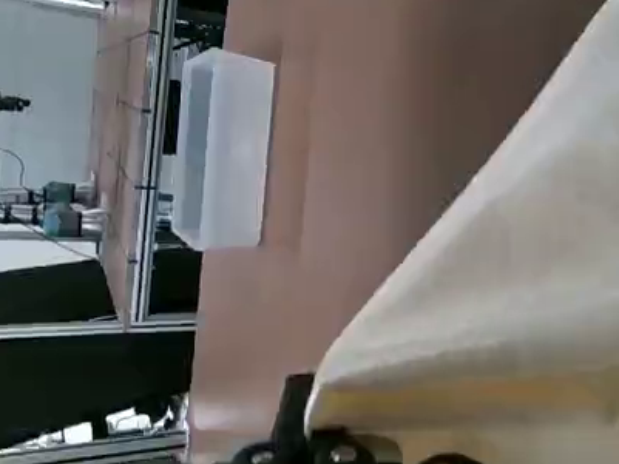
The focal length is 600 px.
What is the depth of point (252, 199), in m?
0.955
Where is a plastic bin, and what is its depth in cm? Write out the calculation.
Position in the image: (227, 88)
Endpoints: (214, 246), (230, 53)
Size in pixels = sqrt((230 - 214)^2 + (246 - 53)^2) = 194 px
Real size ≈ 29.9 cm
Depth = focal length * real size / size in pixels = 600 * 29.9 / 194 = 92.5 cm
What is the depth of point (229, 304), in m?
1.087
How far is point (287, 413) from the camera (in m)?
0.130
